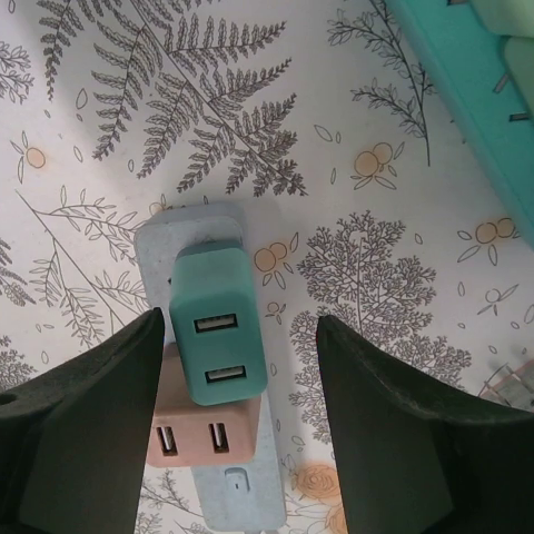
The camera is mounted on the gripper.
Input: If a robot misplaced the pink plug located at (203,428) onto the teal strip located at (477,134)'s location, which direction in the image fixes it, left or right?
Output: left
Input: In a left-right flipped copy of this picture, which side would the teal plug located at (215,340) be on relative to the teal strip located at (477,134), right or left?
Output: right
